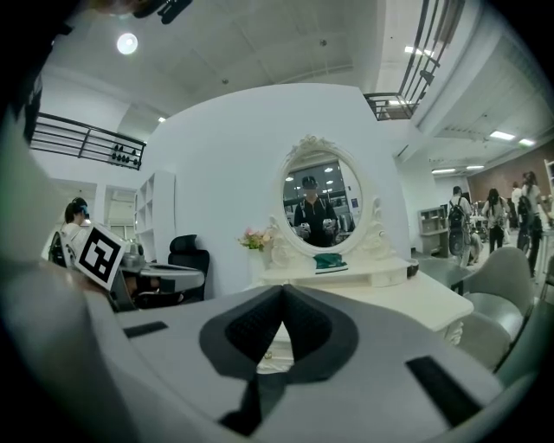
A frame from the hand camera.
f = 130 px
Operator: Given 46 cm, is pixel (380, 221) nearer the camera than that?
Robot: No
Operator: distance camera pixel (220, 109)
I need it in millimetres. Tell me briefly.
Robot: Pixel (220, 109) lies at roughly 1090 mm from the camera.
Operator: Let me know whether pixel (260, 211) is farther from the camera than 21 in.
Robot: Yes
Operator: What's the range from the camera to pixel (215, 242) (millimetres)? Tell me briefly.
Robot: The distance from the camera to pixel (215, 242) is 1000 mm.
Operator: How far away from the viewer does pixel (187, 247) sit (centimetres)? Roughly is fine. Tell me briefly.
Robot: Measured from the camera, pixel (187, 247) is 99 cm away.
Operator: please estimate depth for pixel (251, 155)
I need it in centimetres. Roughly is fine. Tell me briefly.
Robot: Pixel (251, 155) appears at a camera distance of 88 cm.
